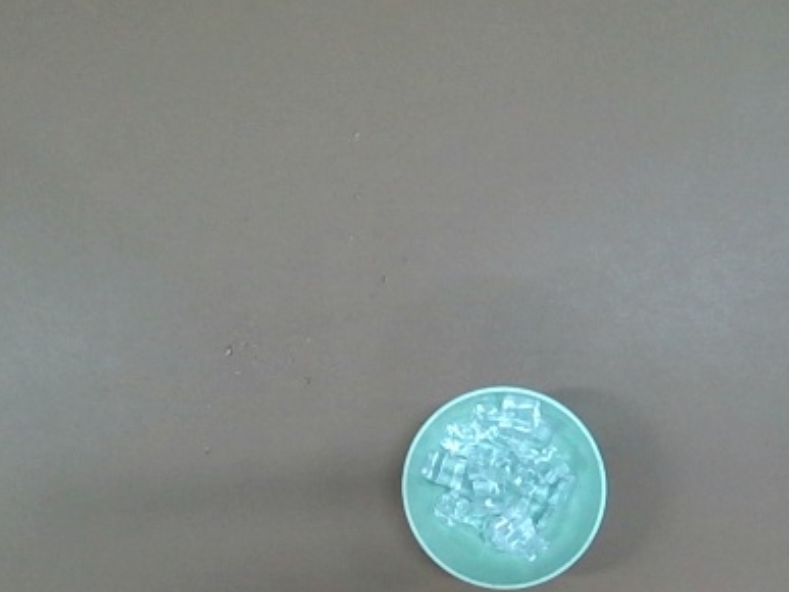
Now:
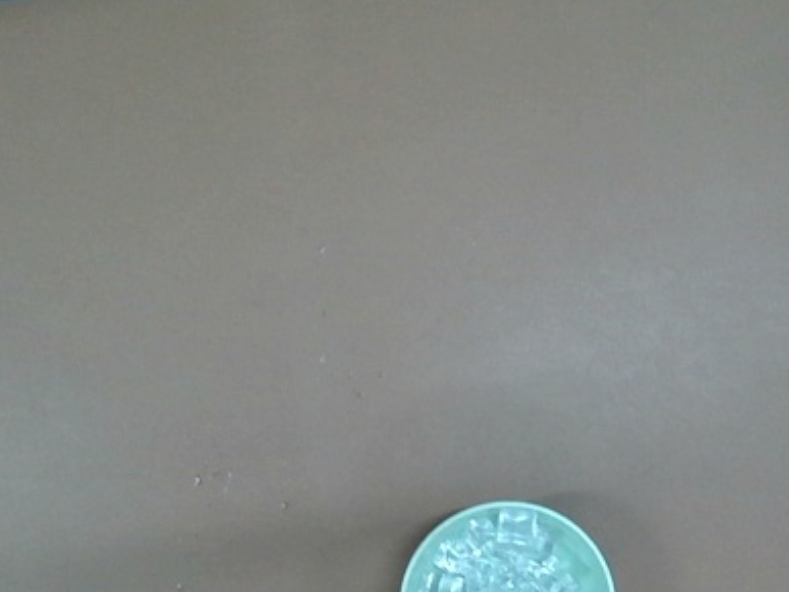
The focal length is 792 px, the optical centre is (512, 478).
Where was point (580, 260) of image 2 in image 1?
[604, 159]
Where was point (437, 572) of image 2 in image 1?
[441, 452]
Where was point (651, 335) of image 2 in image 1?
[669, 239]
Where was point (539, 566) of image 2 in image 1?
[539, 454]
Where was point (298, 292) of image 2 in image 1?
[331, 175]
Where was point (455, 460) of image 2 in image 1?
[469, 348]
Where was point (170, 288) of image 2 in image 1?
[211, 164]
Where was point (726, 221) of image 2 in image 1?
[755, 127]
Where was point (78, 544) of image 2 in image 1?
[118, 401]
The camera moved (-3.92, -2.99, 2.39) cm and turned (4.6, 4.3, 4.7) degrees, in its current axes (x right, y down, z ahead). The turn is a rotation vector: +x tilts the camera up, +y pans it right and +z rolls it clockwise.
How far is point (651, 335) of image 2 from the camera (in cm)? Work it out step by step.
In image 1: (669, 239)
Lens distortion: small
Without the rotation = (669, 239) rotated by (-4.6, -4.3, -4.7) degrees = (589, 300)
Disparity in x = 589 - 651 = -62 px
Pixels from centre = 589 - 512 = 77 px
Depth = (focal length × move right - pixels from centre × move ahead) / disparity = (792 × (-3.92) - 77 × 2.39) / (-62) = (-3104.64 - 184.03) / (-62) = -3288.67 / (-62) = 53.0 cm
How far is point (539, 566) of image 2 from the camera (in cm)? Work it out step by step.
In image 1: (539, 454)
Lens distortion: small
Without the rotation = (539, 454) rotated by (-4.6, -4.3, -4.7) degrees = (480, 518)
Disparity in x = 480 - 539 = -59 px
Pixels from centre = 480 - 512 = -32 px
Depth = (focal length × move right - pixels from centre × move ahead) / disparity = (792 × (-3.92) - (-32) × 2.39) / (-59) = (-3104.64 - (-76.48)) / (-59) = -3028.16 / (-59) = 51.3 cm
